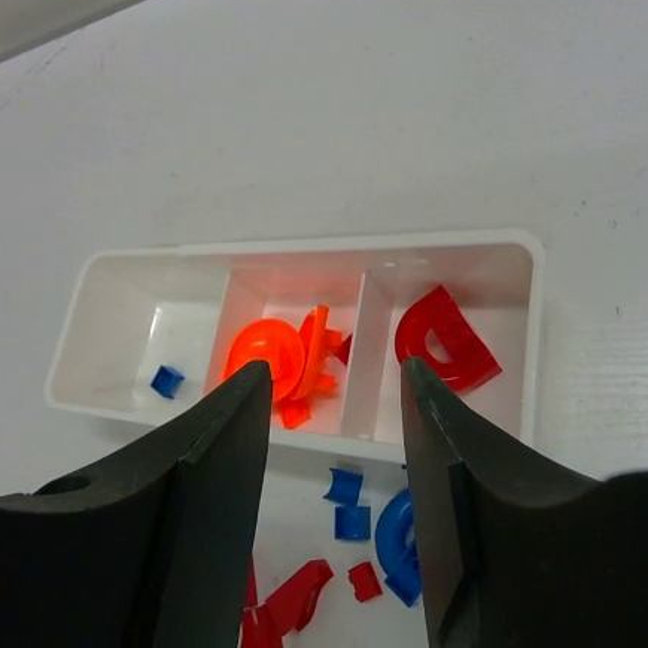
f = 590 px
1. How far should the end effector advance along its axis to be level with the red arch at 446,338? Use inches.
3.2in
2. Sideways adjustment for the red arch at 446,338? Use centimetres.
right 4.8cm
